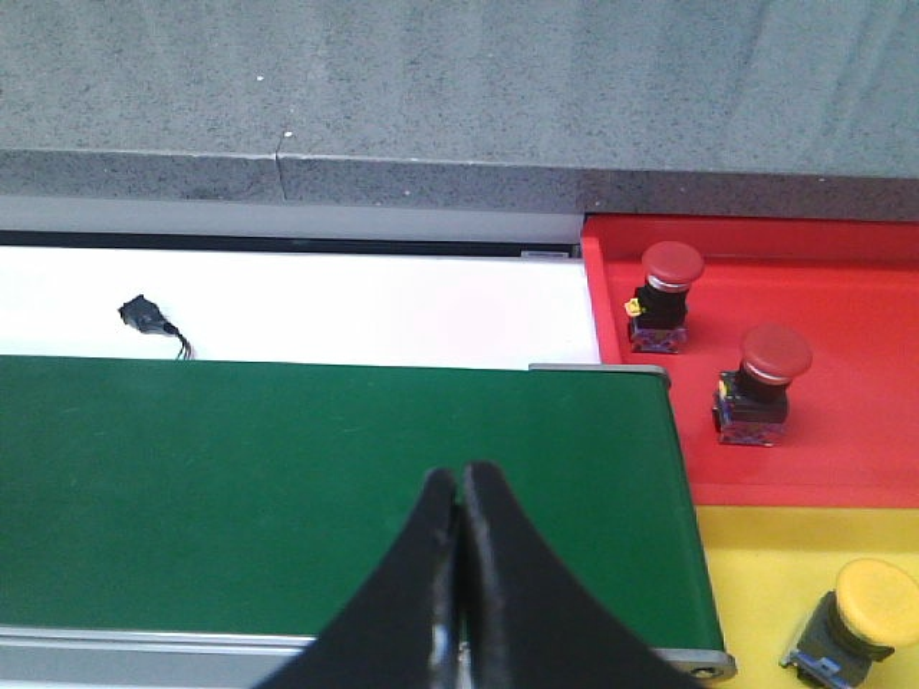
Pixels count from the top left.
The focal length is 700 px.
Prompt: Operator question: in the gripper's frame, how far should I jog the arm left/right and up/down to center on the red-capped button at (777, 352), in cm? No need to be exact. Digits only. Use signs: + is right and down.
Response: (18, 8)

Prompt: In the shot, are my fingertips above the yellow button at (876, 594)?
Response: yes

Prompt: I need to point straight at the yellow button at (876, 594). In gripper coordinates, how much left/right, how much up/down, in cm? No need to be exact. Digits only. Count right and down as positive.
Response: (17, 14)

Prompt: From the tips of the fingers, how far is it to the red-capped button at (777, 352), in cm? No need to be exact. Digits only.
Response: 33

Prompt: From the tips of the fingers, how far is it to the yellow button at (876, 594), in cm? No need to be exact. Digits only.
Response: 26

